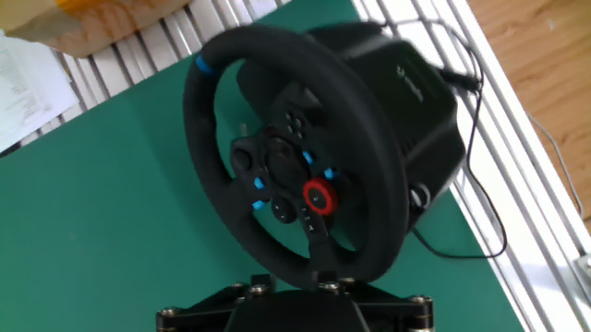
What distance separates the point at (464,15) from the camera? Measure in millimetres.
538 millimetres
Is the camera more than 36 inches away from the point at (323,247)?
no
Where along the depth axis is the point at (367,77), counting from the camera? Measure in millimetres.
444 millimetres
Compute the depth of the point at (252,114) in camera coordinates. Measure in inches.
22.4 inches
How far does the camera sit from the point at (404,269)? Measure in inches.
21.5 inches
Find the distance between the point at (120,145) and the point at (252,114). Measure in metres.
0.194 metres
